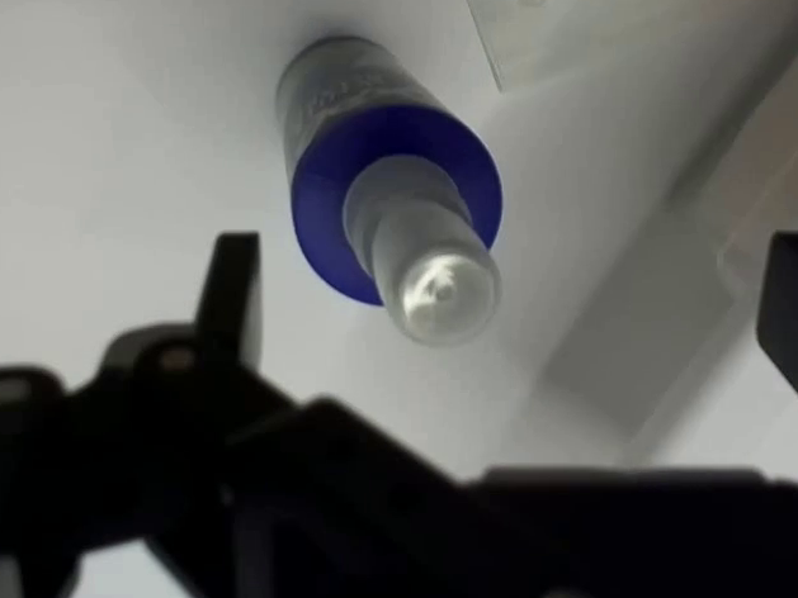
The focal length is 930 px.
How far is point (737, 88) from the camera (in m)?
0.371
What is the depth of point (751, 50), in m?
0.367
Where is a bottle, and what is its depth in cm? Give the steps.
Position in the image: (391, 166)
Edge pixels: (316, 270), (458, 120)
Size in pixels = √((458 - 316)² + (270 - 120)²) = 207 px
Real size ≈ 4.9 cm
Distance from the camera = focal length · real size / size in pixels = 930 · 4.9 / 207 = 22.0 cm
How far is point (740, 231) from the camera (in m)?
0.315
